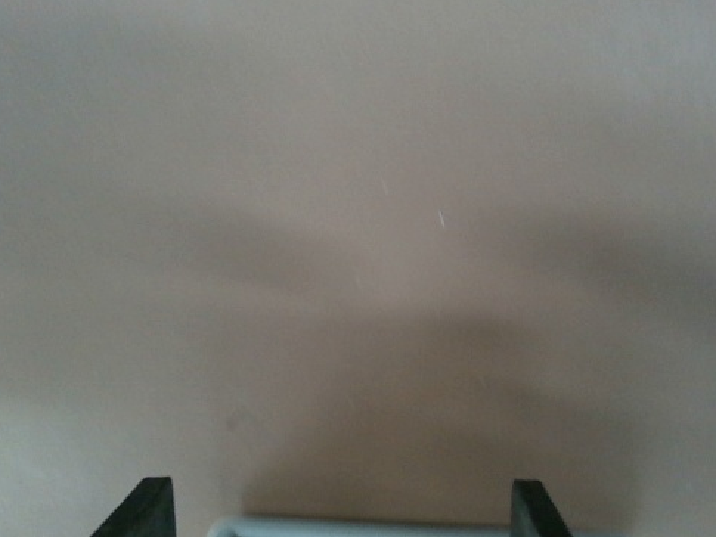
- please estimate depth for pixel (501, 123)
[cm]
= 29.0
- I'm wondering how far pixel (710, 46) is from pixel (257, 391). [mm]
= 307
